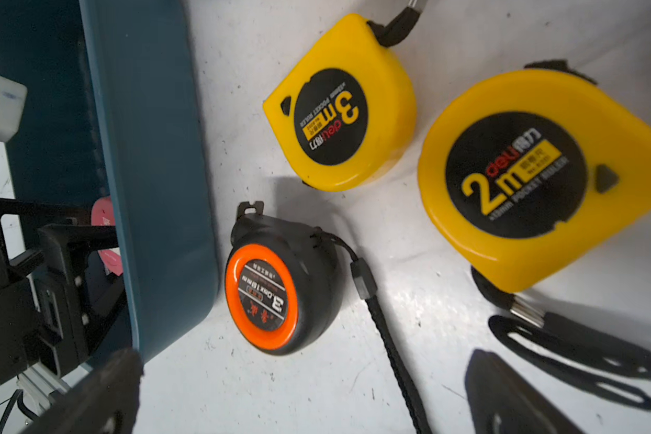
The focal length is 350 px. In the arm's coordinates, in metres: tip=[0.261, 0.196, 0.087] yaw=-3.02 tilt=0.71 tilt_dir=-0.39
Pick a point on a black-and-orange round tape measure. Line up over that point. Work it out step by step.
Black-and-orange round tape measure: at (277, 290)
Going straight down, the gripper lands at: (407, 274)
Gap right in the image ≈ -0.044 m
Gap up in the image ≈ -0.006 m
Image right, in the arm's axes = (cos(yaw), sin(yaw)) = (cos(-3.02), sin(-3.02)) = (-0.993, -0.121)
Image up, in the arm's axes = (-sin(yaw), cos(yaw)) = (0.121, -0.993)
Move = gap right × image right + gap up × image up = -0.044 × (-0.993, -0.121) + (-0.006) × (0.121, -0.993) = (0.043, 0.011) m
Target = tip + move = (0.261, 0.196) + (0.043, 0.011) = (0.304, 0.207) m
Distance to move = √(0.043² + 0.011²) = 0.044 m
Already lined up (within 0.02 m)? 0.044 ≥ 0.02, so no
